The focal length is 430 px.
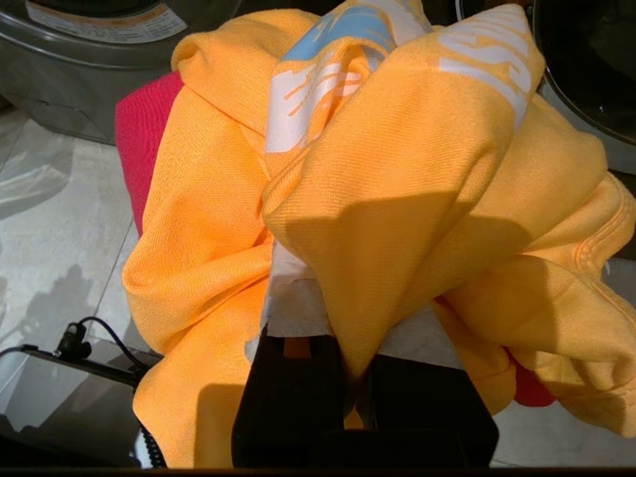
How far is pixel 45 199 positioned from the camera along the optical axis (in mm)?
864

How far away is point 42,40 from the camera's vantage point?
59.7 centimetres

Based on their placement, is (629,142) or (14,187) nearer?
(629,142)

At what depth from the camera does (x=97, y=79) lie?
64.1cm

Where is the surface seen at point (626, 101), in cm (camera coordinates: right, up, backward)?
(29.4, 13.1, -41.5)

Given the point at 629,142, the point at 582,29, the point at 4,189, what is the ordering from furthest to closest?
1. the point at 4,189
2. the point at 629,142
3. the point at 582,29

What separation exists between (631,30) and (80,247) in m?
0.888

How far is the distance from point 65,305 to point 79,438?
1.207ft

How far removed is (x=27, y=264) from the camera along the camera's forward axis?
824 millimetres

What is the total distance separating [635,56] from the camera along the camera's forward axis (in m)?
0.372

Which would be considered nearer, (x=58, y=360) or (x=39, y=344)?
(x=58, y=360)

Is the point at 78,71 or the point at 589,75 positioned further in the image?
the point at 78,71

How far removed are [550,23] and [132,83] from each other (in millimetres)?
549

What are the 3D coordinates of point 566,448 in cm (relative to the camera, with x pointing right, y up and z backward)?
(39.8, -33.7, -69.4)

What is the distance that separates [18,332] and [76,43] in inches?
21.31

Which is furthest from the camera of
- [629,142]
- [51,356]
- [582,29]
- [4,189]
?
[4,189]

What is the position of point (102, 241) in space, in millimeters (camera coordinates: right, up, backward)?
(-429, -6, -831)

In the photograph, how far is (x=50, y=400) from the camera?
51.8 cm

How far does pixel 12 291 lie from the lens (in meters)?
0.808

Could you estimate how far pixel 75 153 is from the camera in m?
0.892

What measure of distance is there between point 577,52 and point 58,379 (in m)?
0.665

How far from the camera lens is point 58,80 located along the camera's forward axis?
2.192 ft

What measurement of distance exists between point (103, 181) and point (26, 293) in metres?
0.264
